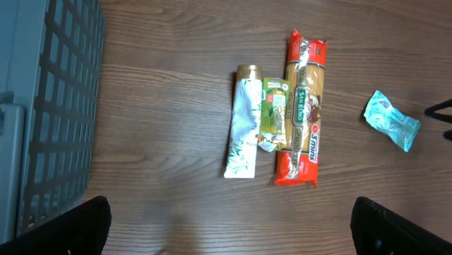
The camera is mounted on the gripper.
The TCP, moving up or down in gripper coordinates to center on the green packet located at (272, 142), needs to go 5.5 inches down.
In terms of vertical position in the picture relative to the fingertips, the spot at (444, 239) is further down.
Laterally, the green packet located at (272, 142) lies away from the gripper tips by 3.3 inches to the right.
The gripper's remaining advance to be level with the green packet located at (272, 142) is 11.9 inches.
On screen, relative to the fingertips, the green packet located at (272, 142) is higher.
